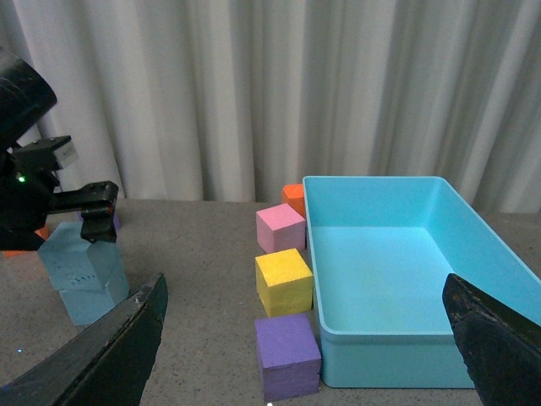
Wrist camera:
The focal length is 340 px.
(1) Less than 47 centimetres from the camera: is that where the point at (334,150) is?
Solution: no
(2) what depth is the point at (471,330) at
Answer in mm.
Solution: 87 millimetres
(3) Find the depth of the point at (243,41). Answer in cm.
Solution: 57.2 centimetres
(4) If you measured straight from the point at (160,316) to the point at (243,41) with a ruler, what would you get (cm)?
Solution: 57.3 centimetres
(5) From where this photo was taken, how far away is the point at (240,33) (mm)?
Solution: 563 millimetres
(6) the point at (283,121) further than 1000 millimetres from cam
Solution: no
